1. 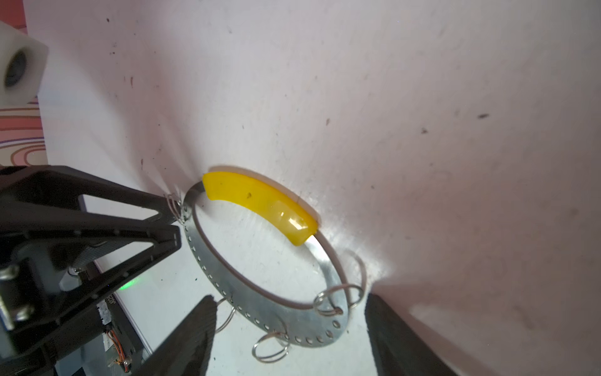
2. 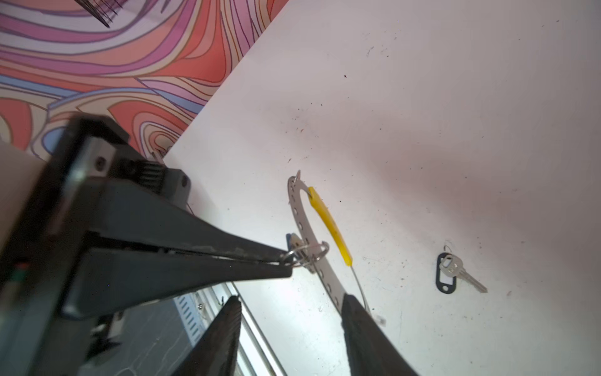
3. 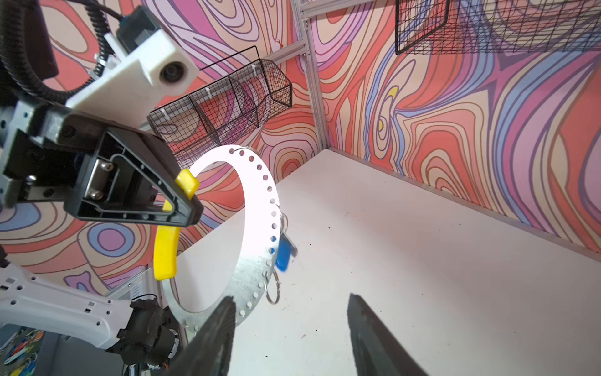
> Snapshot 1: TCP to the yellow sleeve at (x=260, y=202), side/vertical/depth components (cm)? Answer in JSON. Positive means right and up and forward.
{"right_cm": -1.4, "up_cm": 2.7, "forward_cm": 4.1}
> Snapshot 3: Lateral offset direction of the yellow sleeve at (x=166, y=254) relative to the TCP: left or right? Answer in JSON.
{"result": "left"}
